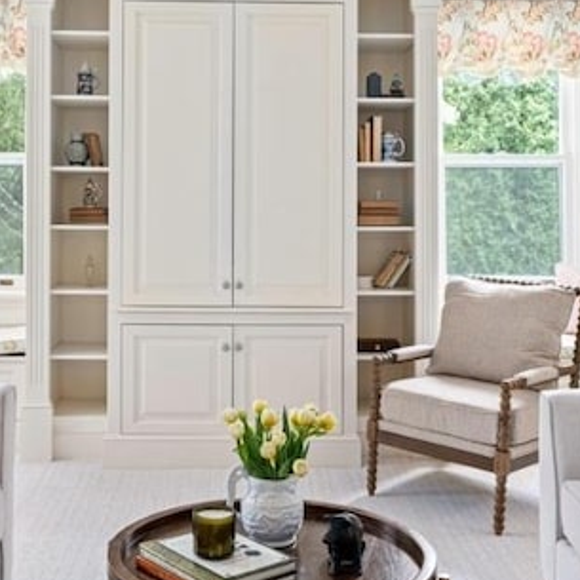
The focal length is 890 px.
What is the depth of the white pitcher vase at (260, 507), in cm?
208.6
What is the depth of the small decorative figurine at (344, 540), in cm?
195.9
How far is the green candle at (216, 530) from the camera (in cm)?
191.7
